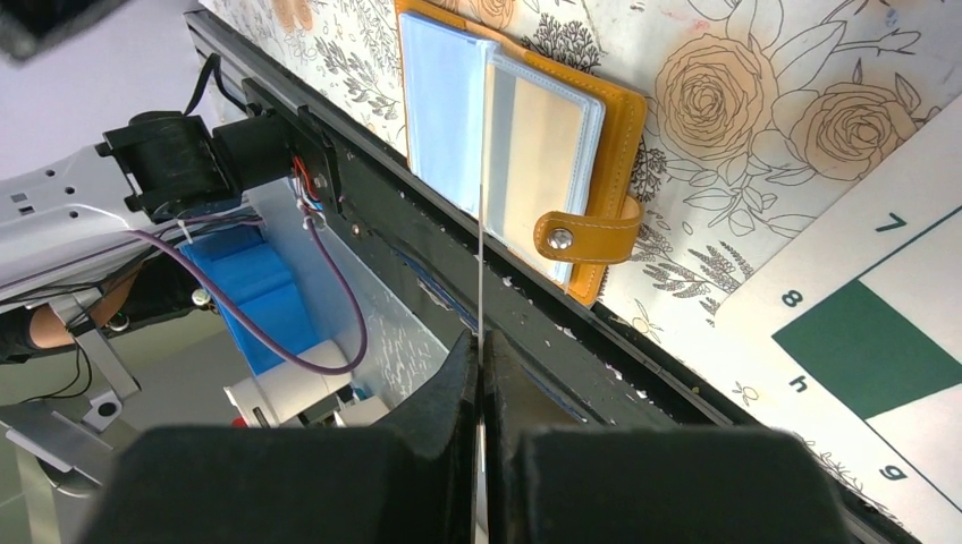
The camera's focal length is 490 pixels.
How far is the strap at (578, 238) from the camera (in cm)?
18.5
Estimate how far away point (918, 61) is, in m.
0.114
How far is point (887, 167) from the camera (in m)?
0.126
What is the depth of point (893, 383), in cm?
14.7
